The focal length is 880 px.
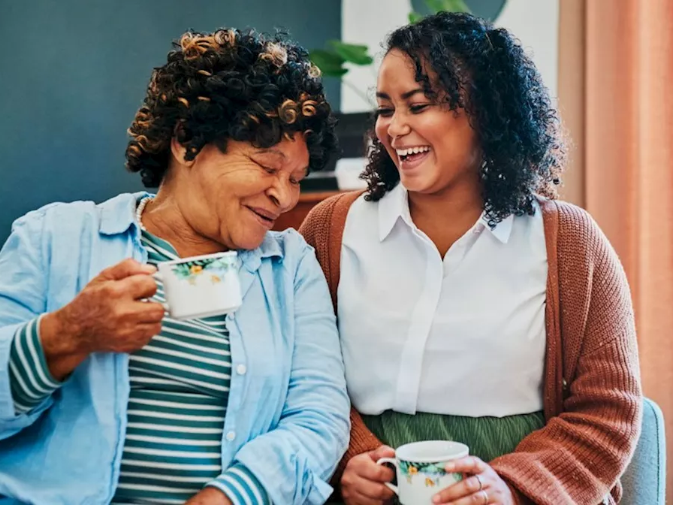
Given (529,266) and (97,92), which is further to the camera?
(97,92)

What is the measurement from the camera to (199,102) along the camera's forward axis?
52.0 inches

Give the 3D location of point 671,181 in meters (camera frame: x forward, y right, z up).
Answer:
(2.55, 0.98, 0.21)

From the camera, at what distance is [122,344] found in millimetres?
1076

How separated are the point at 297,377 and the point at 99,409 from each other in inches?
11.7

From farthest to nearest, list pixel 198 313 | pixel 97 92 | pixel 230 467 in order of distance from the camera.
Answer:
pixel 97 92
pixel 230 467
pixel 198 313

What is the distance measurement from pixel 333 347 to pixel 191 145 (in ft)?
1.25

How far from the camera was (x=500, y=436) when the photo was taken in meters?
1.37

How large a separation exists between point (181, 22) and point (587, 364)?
245 centimetres

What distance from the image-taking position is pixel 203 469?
1.23 metres

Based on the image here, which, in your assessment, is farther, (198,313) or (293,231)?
(293,231)

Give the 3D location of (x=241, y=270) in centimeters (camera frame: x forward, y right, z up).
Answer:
(136, -15, -3)

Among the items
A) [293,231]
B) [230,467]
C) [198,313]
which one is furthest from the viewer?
[293,231]

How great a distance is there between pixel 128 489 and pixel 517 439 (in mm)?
592

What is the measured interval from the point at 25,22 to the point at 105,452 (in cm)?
241

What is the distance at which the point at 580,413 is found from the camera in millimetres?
1329

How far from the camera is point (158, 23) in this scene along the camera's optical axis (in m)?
3.31

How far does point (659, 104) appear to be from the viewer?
255 cm

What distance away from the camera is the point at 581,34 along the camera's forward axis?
9.12 ft

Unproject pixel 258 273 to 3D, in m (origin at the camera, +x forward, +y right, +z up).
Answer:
(1.37, -0.12, -0.03)

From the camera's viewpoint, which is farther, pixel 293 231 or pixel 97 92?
pixel 97 92

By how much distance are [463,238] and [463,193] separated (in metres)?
0.11

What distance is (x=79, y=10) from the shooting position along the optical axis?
3.21 metres
